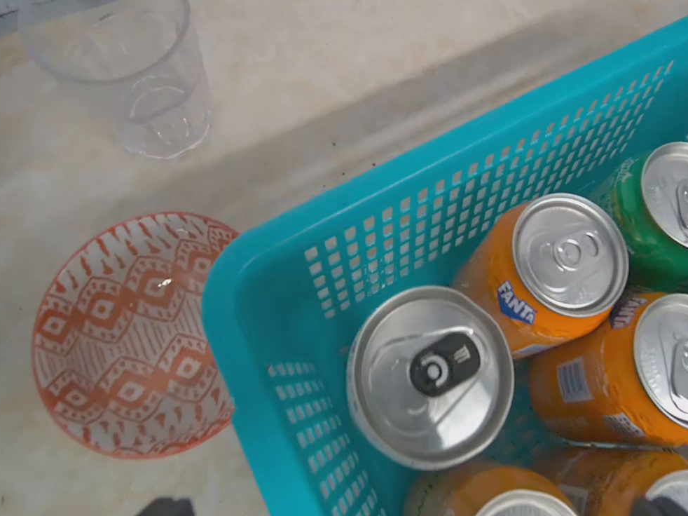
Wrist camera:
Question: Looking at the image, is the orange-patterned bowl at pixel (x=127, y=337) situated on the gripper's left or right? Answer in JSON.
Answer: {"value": "left"}

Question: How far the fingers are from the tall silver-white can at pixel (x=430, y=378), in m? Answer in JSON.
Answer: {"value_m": 0.062}

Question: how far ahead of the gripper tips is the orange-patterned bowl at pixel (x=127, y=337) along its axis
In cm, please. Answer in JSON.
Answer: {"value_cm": 15.2}

